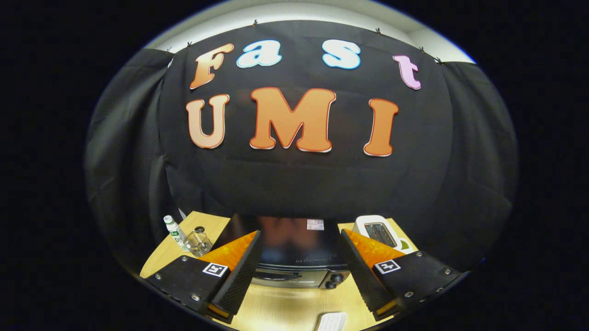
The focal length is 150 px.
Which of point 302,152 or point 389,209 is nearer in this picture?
point 302,152

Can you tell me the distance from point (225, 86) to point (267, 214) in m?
0.743

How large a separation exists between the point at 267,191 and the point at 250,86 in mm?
551

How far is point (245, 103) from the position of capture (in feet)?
1.789

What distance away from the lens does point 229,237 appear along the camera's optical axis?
300 mm

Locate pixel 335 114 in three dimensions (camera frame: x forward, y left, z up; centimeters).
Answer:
(54.9, -14.7, 26.0)

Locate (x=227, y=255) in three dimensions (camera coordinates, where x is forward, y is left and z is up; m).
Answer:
(0.088, 0.054, -0.073)

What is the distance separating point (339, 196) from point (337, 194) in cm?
1.5

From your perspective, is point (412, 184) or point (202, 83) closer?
point (202, 83)

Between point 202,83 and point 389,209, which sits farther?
point 389,209

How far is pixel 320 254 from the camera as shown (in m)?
0.273

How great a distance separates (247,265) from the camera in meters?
0.086

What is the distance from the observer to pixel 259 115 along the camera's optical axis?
0.553 m

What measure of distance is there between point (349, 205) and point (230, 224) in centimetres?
54.2

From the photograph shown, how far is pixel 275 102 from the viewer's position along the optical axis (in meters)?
0.535

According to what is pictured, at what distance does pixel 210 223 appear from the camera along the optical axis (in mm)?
587

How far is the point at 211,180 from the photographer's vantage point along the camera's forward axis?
2.242 ft

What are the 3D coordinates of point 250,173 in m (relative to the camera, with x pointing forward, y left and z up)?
(0.647, 0.214, -0.010)

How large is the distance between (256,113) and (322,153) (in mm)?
331

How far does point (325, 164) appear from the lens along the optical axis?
0.620 metres

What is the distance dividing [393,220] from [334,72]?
0.931m
